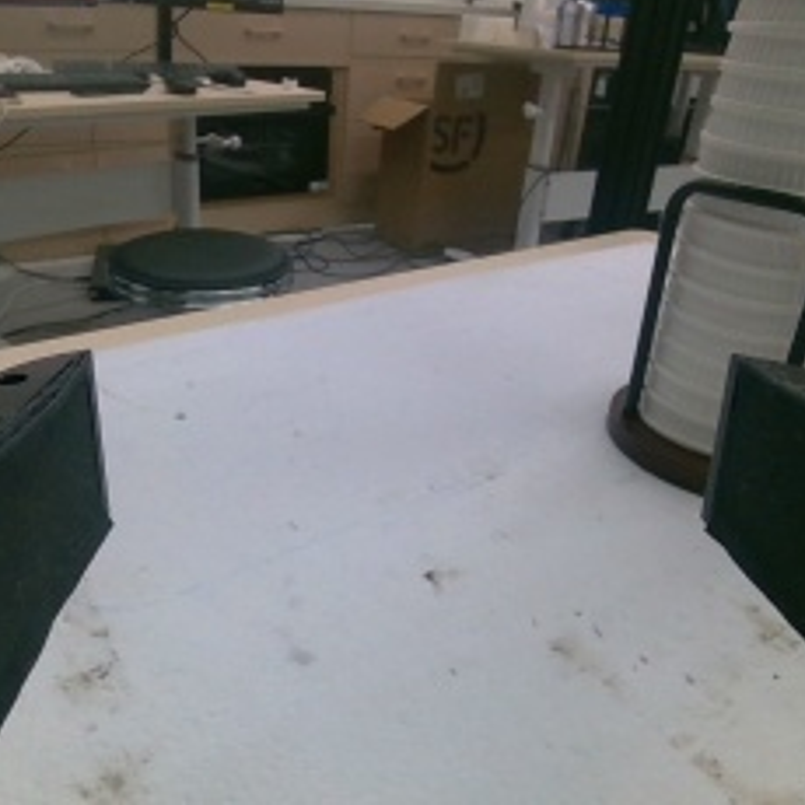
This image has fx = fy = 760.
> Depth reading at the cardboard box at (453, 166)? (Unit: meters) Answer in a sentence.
It's about 2.616m away.
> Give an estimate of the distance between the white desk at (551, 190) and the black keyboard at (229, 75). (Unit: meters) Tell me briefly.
Around 1.074m, point to point.
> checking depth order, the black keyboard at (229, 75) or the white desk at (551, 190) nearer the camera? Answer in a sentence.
The black keyboard is the nearer one.
